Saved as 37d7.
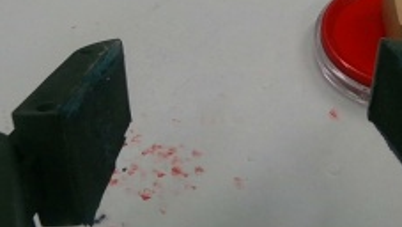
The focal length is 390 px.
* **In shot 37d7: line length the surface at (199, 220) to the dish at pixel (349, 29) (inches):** 4.7
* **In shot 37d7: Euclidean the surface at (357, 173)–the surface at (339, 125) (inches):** 1.0
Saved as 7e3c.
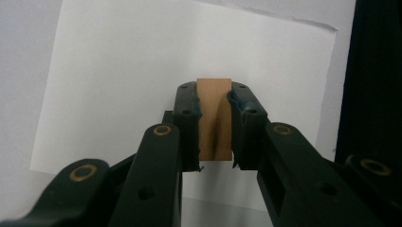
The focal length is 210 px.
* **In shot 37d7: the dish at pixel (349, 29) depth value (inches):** 7.4
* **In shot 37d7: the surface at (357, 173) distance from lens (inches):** 6.3
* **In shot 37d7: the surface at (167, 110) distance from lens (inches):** 7.7
